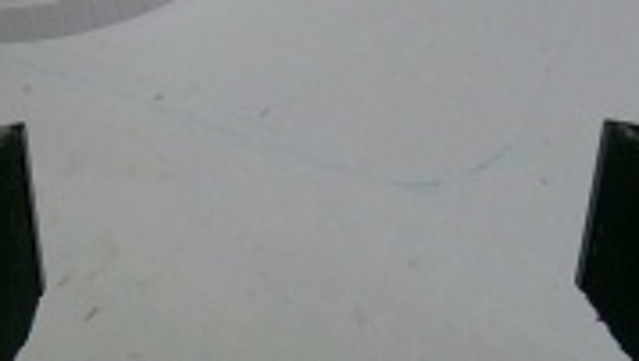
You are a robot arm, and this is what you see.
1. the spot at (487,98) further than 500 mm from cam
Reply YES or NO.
NO
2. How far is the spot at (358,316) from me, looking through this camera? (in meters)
0.196 m
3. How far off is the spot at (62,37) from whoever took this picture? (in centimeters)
28.9 cm
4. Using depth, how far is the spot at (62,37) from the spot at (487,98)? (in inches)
6.2 in
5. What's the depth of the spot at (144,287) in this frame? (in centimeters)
20.4 cm
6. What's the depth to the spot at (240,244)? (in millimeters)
213 mm
